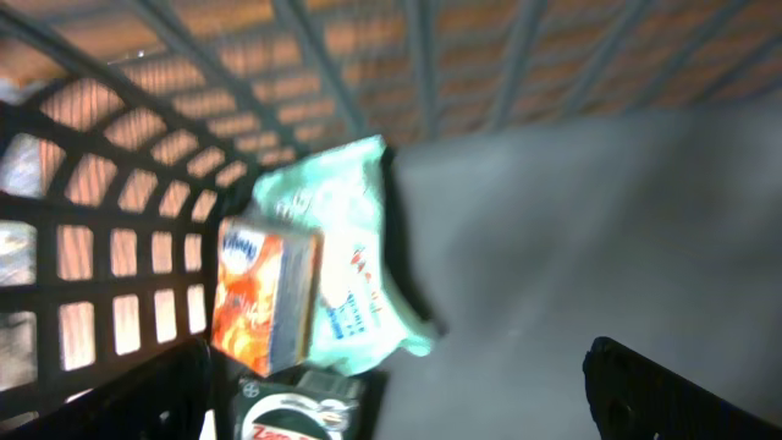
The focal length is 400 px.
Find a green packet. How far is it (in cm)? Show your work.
Location: (321, 194)
Edge pixels: (314, 155), (372, 367)
Apparent span = sqrt((372 - 314)^2 + (367 - 155)^2) = 220 px
Actual span: about 12.1 cm
Distance from the camera = focal length * actual span / apparent span = 400 * 12.1 / 220 = 22.0 cm
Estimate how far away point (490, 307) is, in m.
0.230
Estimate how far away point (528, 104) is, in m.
0.196
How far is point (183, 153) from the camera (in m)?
0.190
